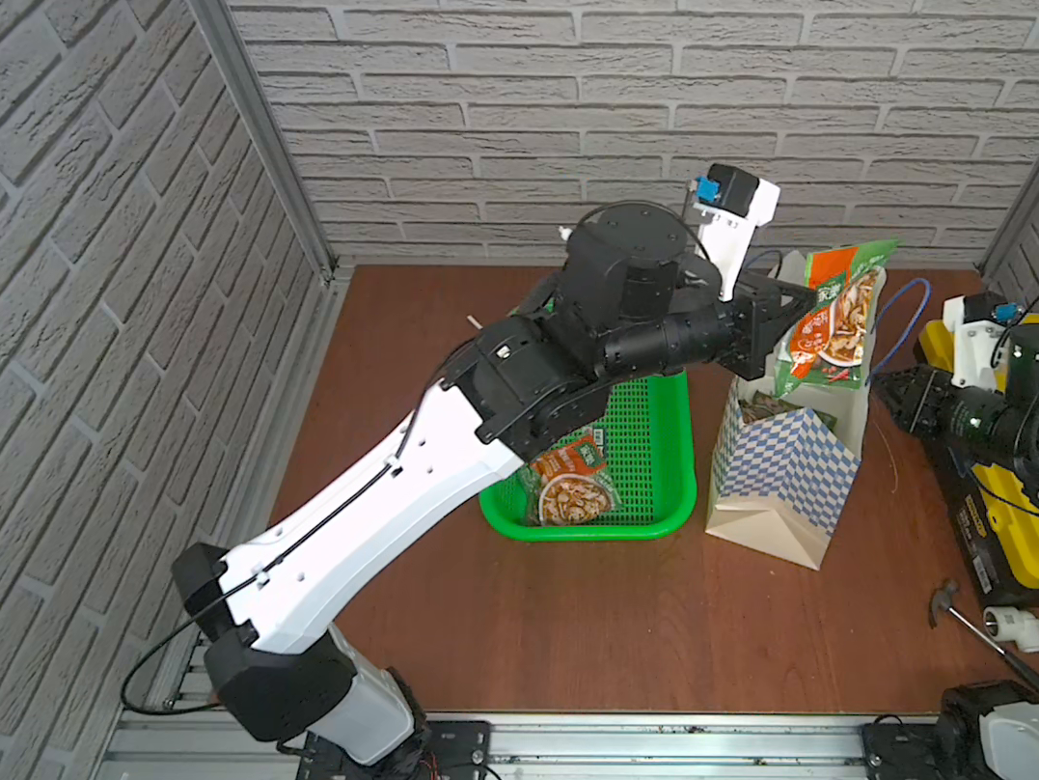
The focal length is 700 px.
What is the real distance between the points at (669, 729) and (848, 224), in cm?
83.5
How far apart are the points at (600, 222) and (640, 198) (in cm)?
74.6
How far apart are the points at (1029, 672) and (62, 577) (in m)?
1.045
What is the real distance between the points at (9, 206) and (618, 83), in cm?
70.3
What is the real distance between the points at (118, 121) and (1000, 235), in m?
1.273
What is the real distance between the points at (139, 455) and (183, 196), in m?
0.316
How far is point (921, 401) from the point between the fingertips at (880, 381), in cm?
11.2
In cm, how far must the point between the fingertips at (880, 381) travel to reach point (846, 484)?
11.3
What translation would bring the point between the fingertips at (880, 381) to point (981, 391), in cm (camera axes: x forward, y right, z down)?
-10.9, 5.0, 0.1
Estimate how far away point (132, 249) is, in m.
0.774
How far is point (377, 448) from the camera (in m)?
0.431
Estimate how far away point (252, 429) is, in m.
1.055
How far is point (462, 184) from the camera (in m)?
1.141
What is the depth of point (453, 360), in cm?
44.5
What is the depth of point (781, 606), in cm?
86.9
